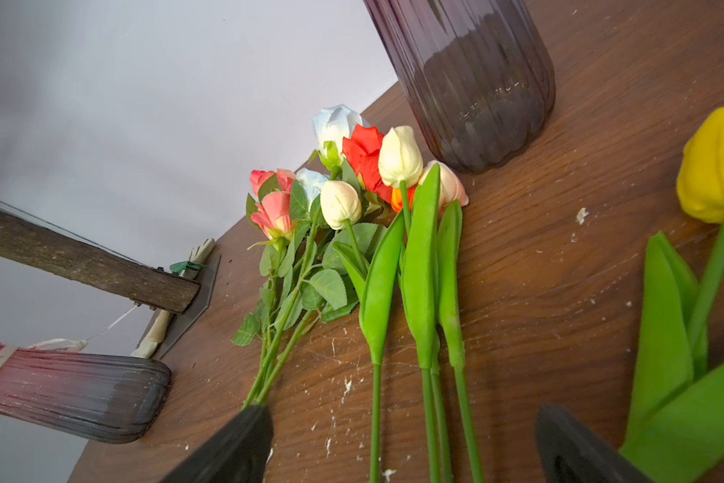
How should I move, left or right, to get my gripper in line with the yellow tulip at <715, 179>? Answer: right
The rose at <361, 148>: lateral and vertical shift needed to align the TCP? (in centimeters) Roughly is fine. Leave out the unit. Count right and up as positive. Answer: [-3, 5]
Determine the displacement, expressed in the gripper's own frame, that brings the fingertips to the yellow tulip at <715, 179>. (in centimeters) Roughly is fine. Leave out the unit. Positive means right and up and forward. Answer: [13, 6, 6]
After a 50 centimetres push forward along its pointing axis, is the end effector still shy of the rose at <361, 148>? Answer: no
